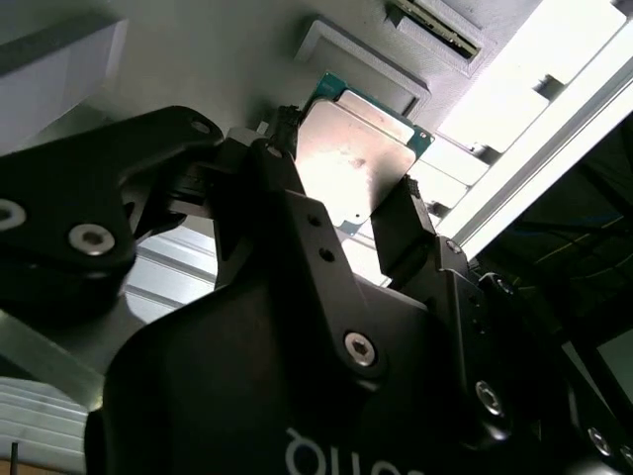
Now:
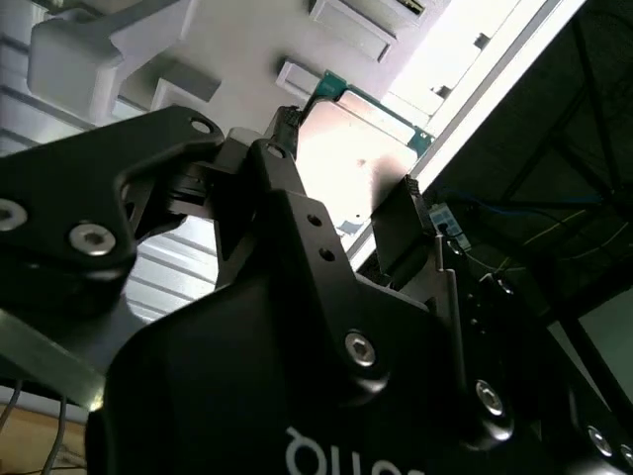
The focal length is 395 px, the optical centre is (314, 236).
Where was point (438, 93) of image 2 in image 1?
[482, 159]
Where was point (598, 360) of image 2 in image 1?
[620, 397]
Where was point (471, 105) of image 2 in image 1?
[527, 175]
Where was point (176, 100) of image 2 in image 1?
hidden
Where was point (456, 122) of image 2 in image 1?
[504, 195]
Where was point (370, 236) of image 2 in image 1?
hidden
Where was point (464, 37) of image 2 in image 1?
[526, 85]
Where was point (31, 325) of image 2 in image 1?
on the gripper
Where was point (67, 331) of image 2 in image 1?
on the gripper
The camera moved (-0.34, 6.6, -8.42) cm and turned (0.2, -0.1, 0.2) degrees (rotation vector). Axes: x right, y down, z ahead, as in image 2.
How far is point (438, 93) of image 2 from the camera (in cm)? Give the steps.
In image 1: (482, 159)
Lens distortion: small
Corrected for the turn = (482, 159) rotated by (-0.2, 0.1, -0.2) degrees = (482, 160)
Disparity in y = 160 - 93 = 67 px
Pixels from centre = 160 - 236 = -76 px
Depth = (focal length * move down - pixels from centre * move ahead) / disparity = (395 * 6.6 - (-76) * (-8.42)) / 67 = (2607 - 639.92) / 67 = 1967.08 / 67 = 29.4 cm
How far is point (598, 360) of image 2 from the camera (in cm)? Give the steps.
In image 1: (620, 397)
Lens distortion: small
Corrected for the turn = (620, 397) rotated by (-0.2, 0.1, -0.2) degrees = (622, 398)
Disparity in y = 398 - 360 = 38 px
Pixels from centre = 398 - 236 = 162 px
Depth = (focal length * move down - pixels from centre * move ahead) / disparity = (395 * 6.6 - 162 * (-8.42)) / 38 = (2607 - (-1364.04)) / 38 = 3971.04 / 38 = 104.5 cm
